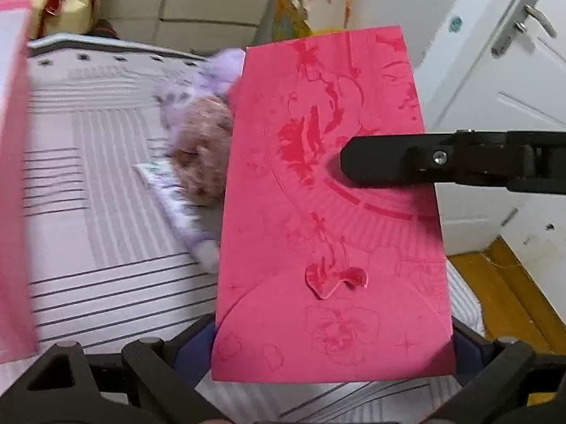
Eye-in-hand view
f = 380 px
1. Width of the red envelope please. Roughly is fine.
8cm
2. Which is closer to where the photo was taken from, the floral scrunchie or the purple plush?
the floral scrunchie
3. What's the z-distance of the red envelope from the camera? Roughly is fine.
14cm
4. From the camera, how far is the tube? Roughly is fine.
28cm
